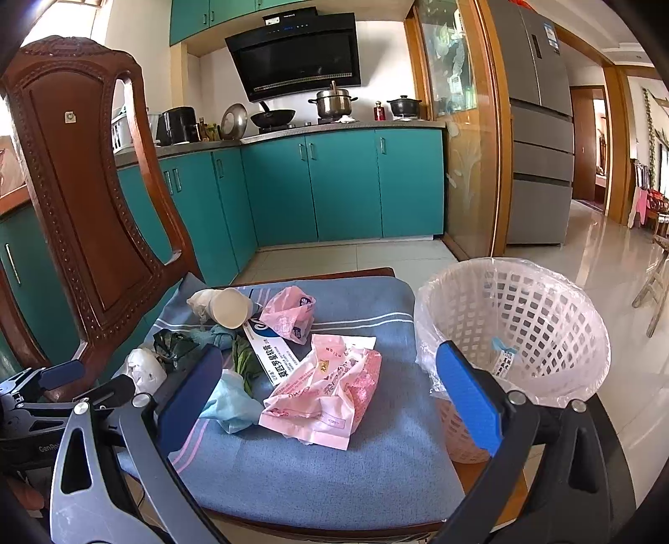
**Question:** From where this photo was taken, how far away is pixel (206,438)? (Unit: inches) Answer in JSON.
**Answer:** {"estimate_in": 8.1}

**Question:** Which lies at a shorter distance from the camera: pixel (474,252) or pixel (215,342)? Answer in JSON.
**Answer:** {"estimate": "pixel (215,342)"}

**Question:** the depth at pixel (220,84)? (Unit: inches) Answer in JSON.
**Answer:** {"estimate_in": 61.5}

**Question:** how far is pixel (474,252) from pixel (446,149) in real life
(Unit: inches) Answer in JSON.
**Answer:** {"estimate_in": 26.9}

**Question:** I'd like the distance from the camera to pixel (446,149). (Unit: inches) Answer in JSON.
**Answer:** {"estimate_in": 53.6}

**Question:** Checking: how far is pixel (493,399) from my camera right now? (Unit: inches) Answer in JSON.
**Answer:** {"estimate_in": 2.5}

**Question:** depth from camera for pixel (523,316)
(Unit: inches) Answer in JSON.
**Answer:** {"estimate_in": 13.8}

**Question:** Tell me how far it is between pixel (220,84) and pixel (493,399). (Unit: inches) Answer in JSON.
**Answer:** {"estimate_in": 94.0}

